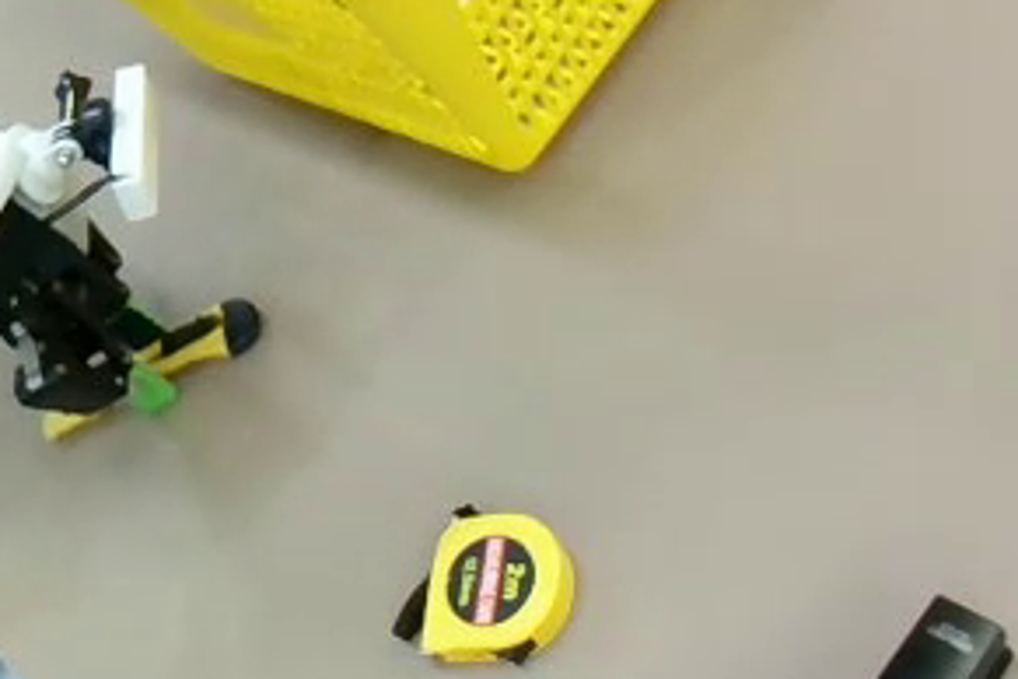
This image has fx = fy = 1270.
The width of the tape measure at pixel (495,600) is 6.0 cm.
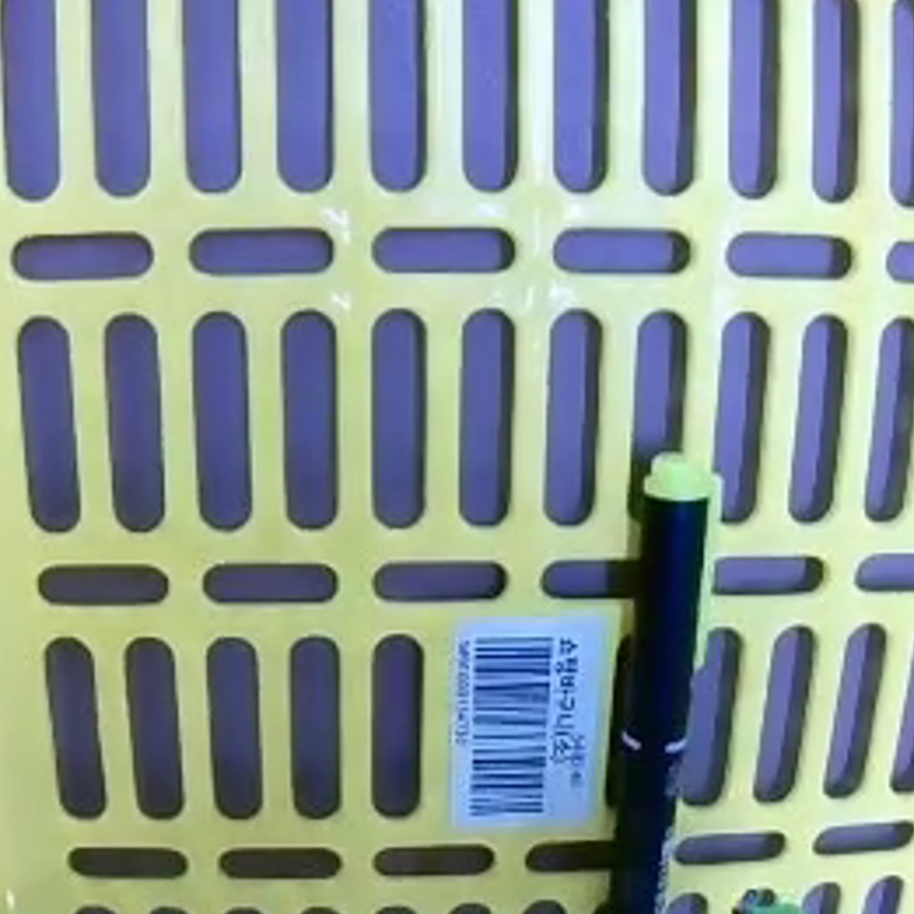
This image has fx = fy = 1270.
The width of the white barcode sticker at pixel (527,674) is 2.5 cm.
